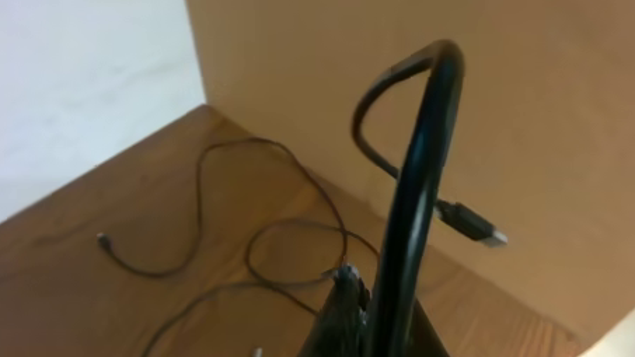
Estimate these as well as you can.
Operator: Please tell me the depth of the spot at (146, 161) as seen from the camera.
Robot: 85.1 centimeters.
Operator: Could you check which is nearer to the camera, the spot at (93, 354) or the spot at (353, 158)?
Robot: The spot at (93, 354).
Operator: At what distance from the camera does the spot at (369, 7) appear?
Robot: 54.8 centimeters.
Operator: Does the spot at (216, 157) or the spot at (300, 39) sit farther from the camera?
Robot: The spot at (216, 157).
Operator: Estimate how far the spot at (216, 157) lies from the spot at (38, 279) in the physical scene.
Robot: 32.5 centimeters.
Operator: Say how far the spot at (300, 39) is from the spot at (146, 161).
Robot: 38.0 centimeters.
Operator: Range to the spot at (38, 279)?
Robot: 69.4 centimeters.
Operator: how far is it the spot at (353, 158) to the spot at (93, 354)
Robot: 44.8 centimeters.
